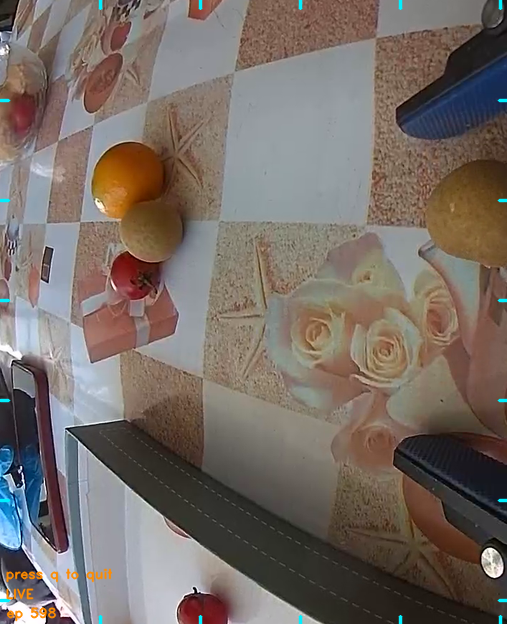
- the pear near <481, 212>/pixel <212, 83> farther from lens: pixel <212, 83>
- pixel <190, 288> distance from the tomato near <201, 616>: 0.145 m
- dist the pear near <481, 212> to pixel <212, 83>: 0.137 m
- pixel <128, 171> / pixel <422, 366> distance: 0.140 m
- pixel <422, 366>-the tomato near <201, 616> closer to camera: pixel <422, 366>
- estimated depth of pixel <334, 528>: 0.137 m
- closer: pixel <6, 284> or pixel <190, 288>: pixel <190, 288>
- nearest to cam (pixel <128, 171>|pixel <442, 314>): pixel <442, 314>
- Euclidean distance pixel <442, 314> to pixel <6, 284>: 0.396 m
